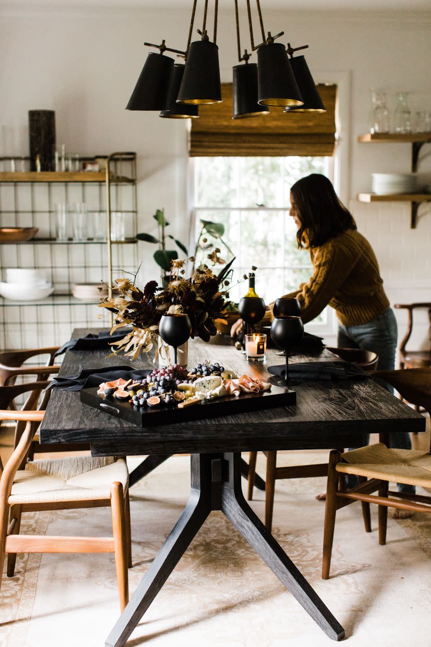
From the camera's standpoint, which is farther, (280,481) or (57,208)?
(57,208)

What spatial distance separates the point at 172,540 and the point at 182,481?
1309 millimetres

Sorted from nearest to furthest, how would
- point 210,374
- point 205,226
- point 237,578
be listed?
point 210,374, point 237,578, point 205,226

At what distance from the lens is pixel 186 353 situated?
8.25 ft

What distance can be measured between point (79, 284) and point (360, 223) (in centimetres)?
207

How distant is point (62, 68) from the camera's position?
15.1 feet

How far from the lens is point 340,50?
4.71 meters

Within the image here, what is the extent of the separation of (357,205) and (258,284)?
0.92 metres

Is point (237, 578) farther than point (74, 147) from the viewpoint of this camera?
No

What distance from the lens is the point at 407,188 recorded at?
470 centimetres

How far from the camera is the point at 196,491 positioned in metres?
2.24

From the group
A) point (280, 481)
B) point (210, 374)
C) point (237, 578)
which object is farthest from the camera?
point (280, 481)

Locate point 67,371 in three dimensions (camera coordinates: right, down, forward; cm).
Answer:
(-54, 18, 245)

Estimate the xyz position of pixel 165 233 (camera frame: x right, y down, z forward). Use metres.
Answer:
(-0.35, -0.64, 4.77)

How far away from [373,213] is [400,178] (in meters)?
0.33

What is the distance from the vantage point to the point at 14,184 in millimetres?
4672

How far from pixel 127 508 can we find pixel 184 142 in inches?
117

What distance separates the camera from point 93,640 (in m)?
2.13

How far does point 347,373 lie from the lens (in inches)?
92.9

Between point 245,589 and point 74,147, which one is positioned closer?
point 245,589

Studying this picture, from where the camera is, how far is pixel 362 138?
4.66 meters

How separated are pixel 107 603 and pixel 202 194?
3223 mm

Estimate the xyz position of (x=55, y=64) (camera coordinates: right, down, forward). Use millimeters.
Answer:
(-1101, -1777, 4594)
